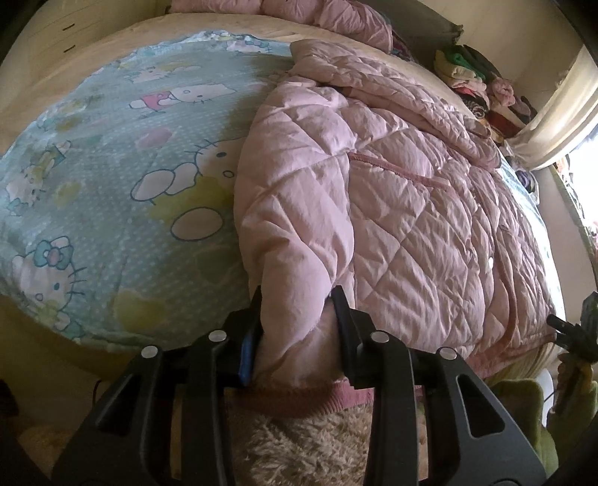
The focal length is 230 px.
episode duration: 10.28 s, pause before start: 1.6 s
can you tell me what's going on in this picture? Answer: a black gripper is reaching toward a pink quilted jacket spread out on a bed, with a pile of folded clothes in the background and another gripper at the right edge.
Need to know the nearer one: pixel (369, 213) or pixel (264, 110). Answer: pixel (369, 213)
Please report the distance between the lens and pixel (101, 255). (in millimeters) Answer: 112
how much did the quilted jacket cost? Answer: can't tell from the photo
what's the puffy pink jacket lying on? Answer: it's lying on a bed, partly over a light blue cartoon-print cover.
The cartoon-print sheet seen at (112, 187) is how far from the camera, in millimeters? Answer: 139
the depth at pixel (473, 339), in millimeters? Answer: 145
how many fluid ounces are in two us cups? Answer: 16 fluid ounces
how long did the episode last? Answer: 10.28 s
